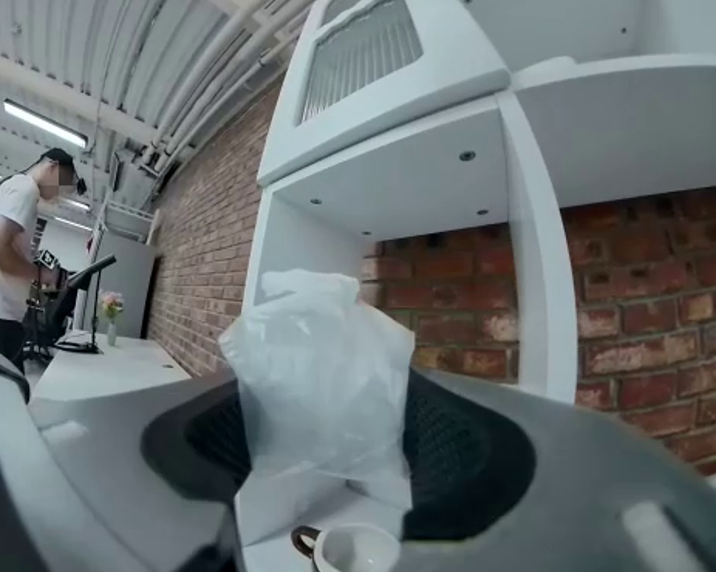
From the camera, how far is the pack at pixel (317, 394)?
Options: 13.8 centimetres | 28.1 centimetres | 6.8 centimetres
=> 6.8 centimetres
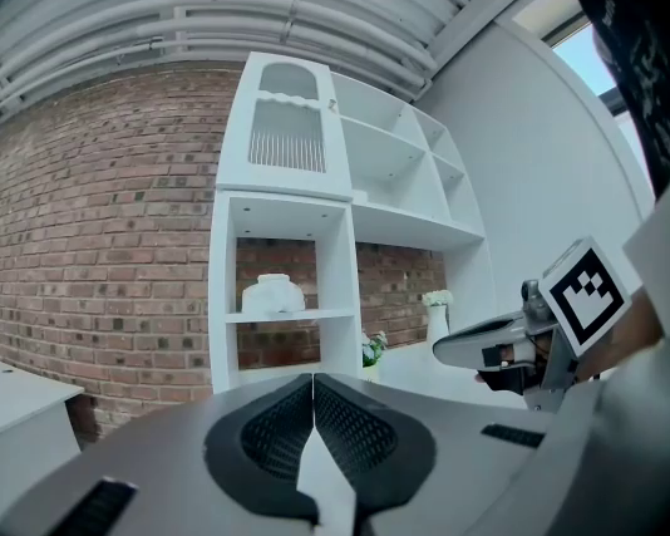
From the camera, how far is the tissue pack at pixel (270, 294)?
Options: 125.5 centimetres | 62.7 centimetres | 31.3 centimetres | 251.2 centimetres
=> 31.3 centimetres
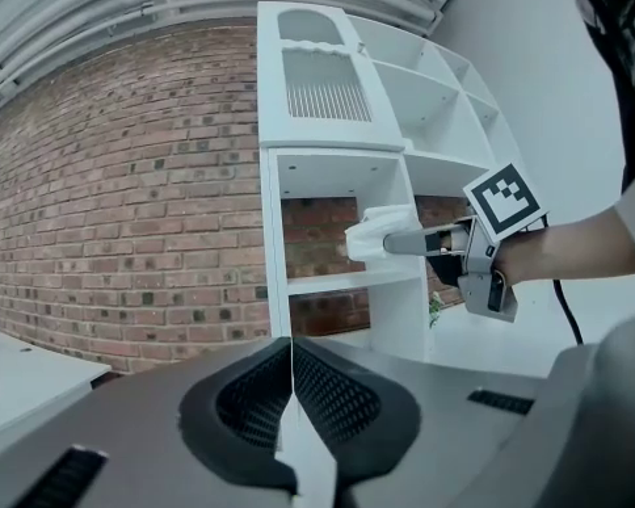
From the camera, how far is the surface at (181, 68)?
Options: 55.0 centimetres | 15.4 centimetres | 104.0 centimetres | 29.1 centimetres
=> 55.0 centimetres
